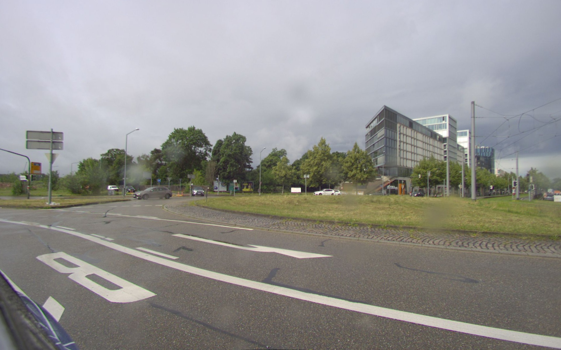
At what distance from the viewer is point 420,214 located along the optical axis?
13.2m

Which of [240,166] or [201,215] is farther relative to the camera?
[240,166]

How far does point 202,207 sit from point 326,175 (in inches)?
2021

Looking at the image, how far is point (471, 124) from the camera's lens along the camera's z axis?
2505 cm

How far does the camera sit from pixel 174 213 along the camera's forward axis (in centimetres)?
1468

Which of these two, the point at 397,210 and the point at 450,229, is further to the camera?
the point at 397,210

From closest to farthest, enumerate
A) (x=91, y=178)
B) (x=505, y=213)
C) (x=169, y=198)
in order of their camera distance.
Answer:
(x=505, y=213) < (x=169, y=198) < (x=91, y=178)

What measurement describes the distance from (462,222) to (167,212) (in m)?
13.7

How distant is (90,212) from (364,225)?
14997 millimetres

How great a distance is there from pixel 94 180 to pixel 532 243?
56542 mm

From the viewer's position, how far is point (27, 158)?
1479 inches

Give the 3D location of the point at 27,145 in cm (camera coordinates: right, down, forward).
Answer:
(-1623, -179, 1904)

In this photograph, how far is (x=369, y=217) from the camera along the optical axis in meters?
11.5

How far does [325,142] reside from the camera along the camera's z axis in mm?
69512

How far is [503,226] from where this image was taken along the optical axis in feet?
28.9

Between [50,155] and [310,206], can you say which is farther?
[50,155]

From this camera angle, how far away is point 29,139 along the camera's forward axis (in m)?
19.1

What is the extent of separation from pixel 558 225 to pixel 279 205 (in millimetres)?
13164

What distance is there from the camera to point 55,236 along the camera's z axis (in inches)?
331

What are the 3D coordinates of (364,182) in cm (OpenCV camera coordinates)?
(2053, 186, 6782)

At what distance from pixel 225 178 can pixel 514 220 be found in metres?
67.7

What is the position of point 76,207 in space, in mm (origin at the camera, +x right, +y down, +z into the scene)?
(-14158, 2301, 20631)

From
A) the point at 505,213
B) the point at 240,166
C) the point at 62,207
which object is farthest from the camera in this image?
the point at 240,166
